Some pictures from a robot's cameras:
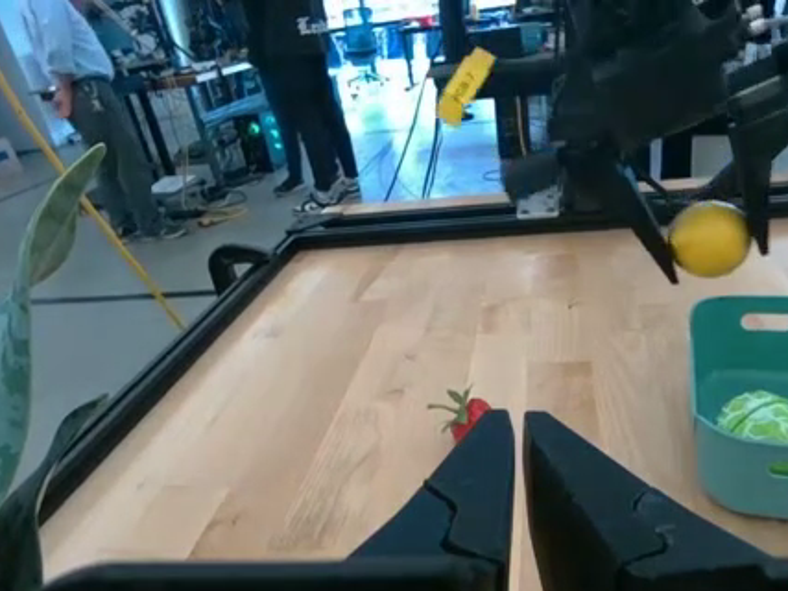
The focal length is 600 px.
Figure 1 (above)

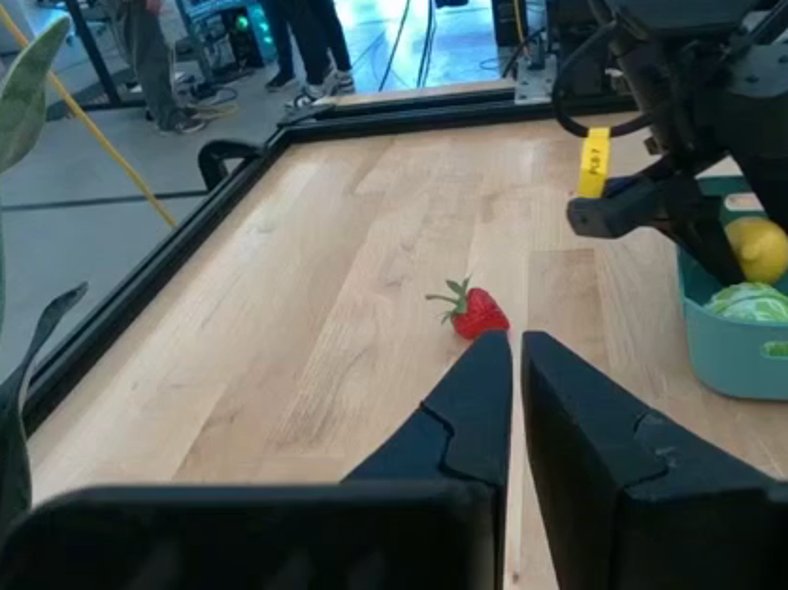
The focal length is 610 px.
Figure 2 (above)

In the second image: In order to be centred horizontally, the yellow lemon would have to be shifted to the left.
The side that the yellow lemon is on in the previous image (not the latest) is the right.
